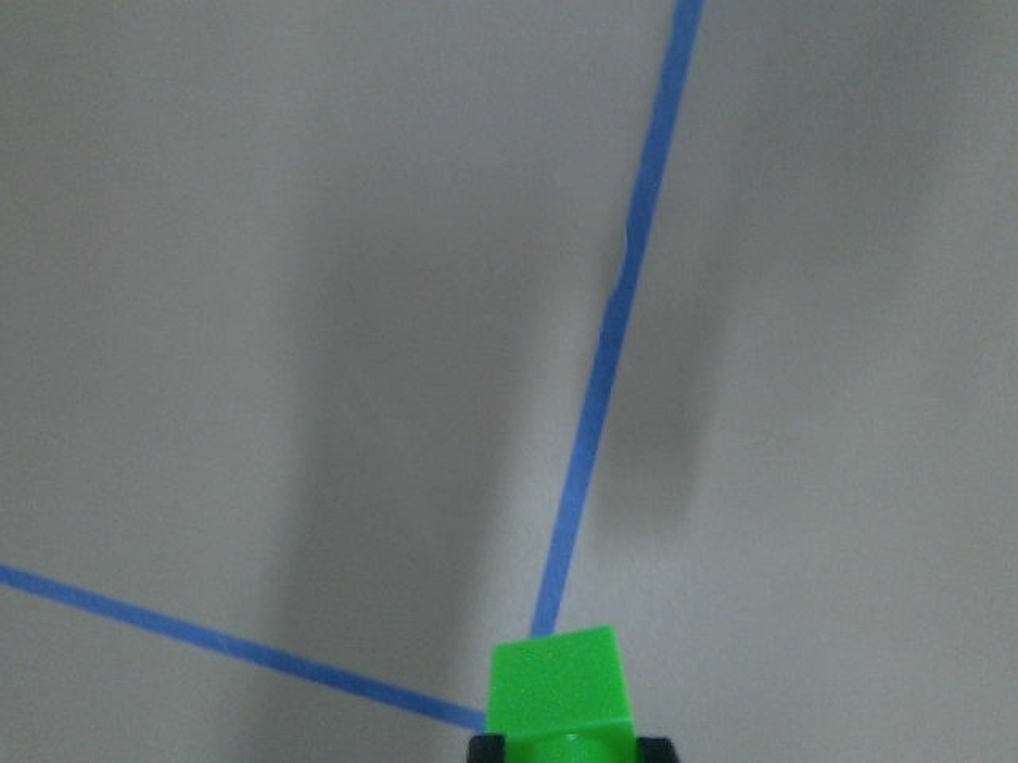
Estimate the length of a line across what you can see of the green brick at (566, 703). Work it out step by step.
True size: about 3.0 cm
Edges: (488, 717), (627, 693)
Size in the image = sqrt((627 - 488)^2 + (717 - 693)^2) = 141 px
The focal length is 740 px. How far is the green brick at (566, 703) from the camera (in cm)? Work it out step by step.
Distance = focal length * true size / size in the image = 740 * 3.0 / 141 = 15.7 cm
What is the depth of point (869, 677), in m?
0.29
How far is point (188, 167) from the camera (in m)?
0.30
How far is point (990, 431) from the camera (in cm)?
27.2
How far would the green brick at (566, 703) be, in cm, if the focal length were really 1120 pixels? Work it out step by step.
Distance = focal length * true size / size in the image = 1120 * 3.0 / 141 = 23.8 cm
